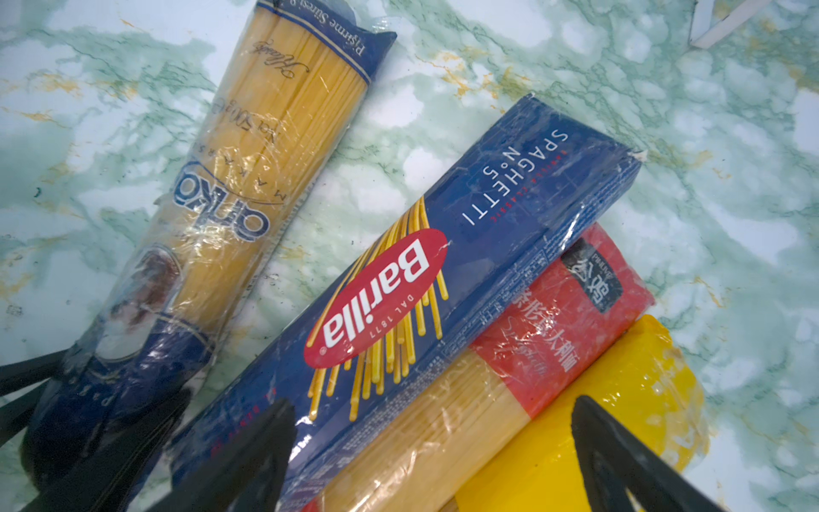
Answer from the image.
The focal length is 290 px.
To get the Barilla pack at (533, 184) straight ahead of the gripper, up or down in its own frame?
Shift up.
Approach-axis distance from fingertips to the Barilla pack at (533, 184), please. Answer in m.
Something like 0.078 m.
